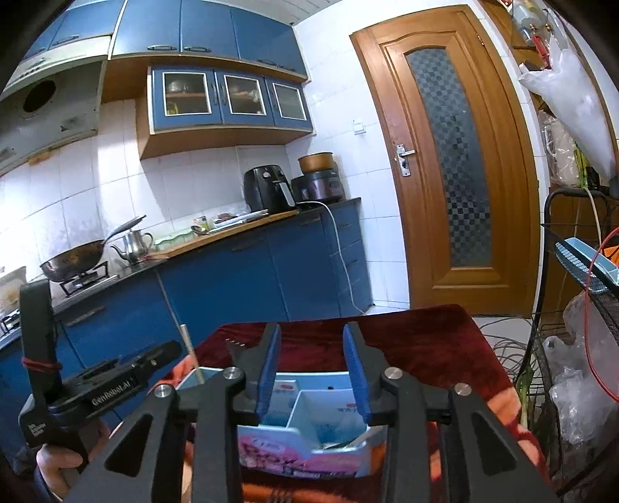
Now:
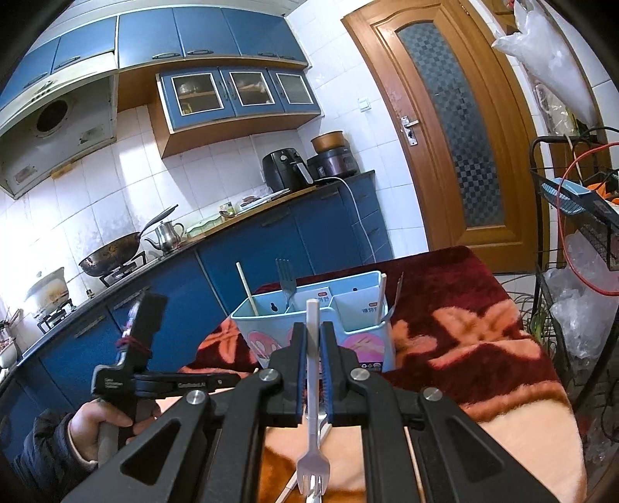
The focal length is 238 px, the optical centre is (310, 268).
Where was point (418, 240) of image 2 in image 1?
[398, 275]
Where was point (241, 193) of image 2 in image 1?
[217, 208]
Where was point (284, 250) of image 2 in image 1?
[254, 278]
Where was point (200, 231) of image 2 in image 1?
[169, 245]
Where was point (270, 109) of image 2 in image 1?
[260, 121]
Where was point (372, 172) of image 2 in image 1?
[358, 200]
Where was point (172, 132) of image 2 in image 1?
[153, 132]
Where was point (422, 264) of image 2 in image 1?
[408, 329]
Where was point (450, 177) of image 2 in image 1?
[440, 213]
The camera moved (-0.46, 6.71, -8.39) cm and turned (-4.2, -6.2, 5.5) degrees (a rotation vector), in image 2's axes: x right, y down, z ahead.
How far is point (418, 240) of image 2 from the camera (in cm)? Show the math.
Same point in image 1: (398, 275)
Lens distortion: too large to triangulate
Depth by eye ≈ 151.9 cm
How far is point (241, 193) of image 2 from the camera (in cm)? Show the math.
Same point in image 1: (217, 208)
Lens distortion: too large to triangulate
Depth by eye ≈ 141.1 cm
